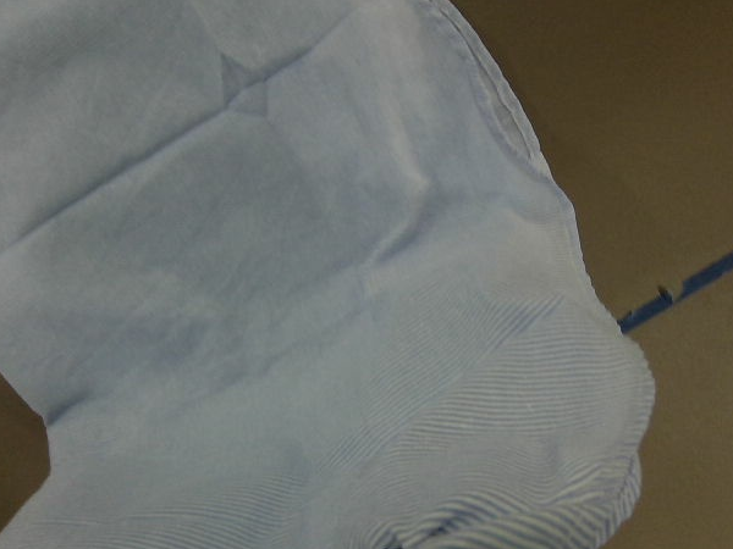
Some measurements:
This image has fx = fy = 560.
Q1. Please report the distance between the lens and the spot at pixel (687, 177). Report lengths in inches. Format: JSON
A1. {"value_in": 13.2}

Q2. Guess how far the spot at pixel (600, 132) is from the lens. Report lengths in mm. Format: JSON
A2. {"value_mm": 333}

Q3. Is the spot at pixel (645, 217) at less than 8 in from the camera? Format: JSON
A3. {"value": false}

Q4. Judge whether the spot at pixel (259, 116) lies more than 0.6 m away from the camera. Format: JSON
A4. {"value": false}

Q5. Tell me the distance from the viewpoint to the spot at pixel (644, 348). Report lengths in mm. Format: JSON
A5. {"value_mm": 356}

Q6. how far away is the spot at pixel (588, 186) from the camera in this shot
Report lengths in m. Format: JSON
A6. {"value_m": 0.339}

